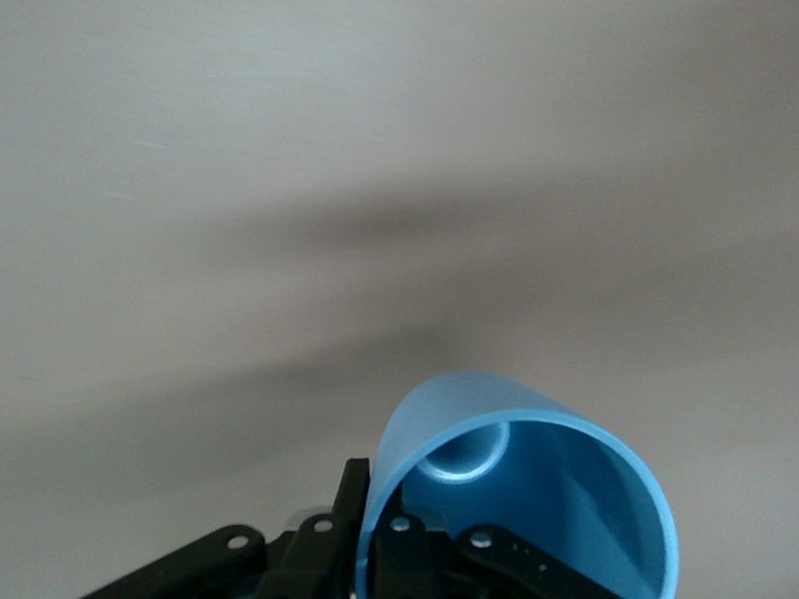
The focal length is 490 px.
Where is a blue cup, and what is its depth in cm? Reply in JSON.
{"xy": [481, 449], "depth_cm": 22.4}
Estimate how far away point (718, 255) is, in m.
0.293
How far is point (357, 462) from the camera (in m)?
0.157
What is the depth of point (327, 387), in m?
0.291
